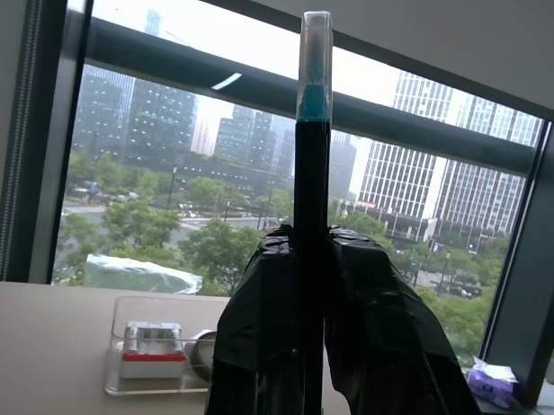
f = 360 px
Q1. Of the surface at x=192, y=367 and the surface at x=301, y=233, which lies nearer to the camera? Reply in plain English.
A1. Measured from the camera, the closer of the surface at x=192, y=367 and the surface at x=301, y=233 is the surface at x=301, y=233.

Q2. The surface at x=401, y=284 or the surface at x=55, y=119: which one is farther away from the camera? Reply in plain English.
A2. Of the pair the surface at x=401, y=284 and the surface at x=55, y=119, the one farther out is the surface at x=55, y=119.

Q3. What's the camera's distance to the surface at x=12, y=219? Reply in plain English.
A3. The camera's distance to the surface at x=12, y=219 comes out to 657 millimetres.

Q4. Estimate depth: the surface at x=400, y=294. Reply in plain English.
A4. The camera sees the surface at x=400, y=294 at a depth of 65 millimetres.

Q5. Could you estimate how far the surface at x=152, y=357 is from the camera? Reply in plain English.
A5. In camera coordinates, the surface at x=152, y=357 has a depth of 375 millimetres.

